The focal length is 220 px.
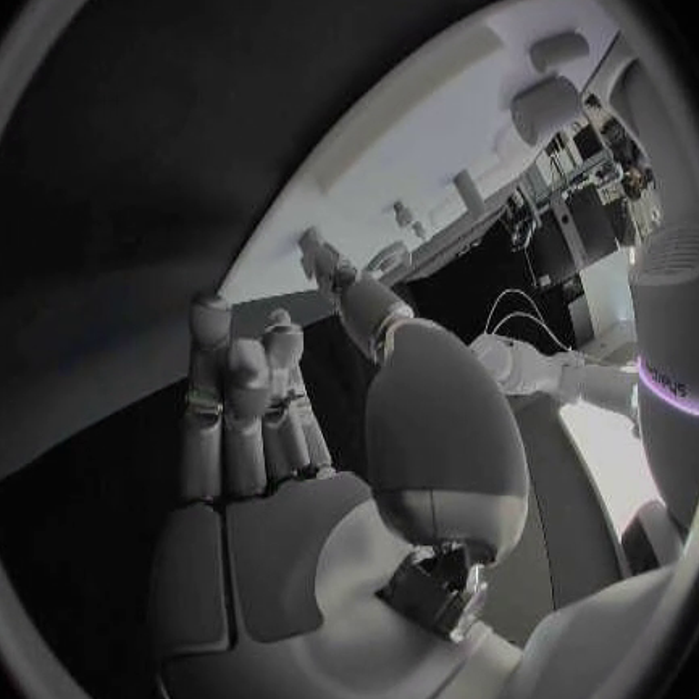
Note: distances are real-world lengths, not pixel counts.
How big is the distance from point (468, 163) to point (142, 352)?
30.2 centimetres

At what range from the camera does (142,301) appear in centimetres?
9.2

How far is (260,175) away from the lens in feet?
0.278

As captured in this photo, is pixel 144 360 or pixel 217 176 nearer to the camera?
pixel 217 176

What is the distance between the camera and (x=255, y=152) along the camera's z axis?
0.072 meters

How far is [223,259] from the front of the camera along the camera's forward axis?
0.120 m

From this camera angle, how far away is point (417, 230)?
268mm

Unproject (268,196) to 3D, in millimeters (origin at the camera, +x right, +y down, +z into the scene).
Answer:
(-42, -65, 100)

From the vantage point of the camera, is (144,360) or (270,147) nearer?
(270,147)

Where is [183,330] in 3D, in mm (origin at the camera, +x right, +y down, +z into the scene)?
(-144, -14, 155)

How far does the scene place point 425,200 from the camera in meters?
0.174

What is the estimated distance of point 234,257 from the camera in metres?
0.126

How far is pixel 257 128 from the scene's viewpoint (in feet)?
0.206

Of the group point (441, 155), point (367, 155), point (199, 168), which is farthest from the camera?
point (441, 155)

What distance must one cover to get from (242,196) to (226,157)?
2.4 centimetres

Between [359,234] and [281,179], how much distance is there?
0.116m

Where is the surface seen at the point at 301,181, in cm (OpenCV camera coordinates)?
(-2.3, -6.7, 9.5)

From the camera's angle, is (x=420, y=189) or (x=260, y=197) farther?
(x=420, y=189)

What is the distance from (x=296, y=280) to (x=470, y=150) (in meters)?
0.179

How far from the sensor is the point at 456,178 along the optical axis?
154 mm

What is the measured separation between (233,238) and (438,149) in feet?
0.422

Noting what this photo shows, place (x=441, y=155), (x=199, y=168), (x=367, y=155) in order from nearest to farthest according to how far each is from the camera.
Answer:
(x=199, y=168)
(x=367, y=155)
(x=441, y=155)

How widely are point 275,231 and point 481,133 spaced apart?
153 mm
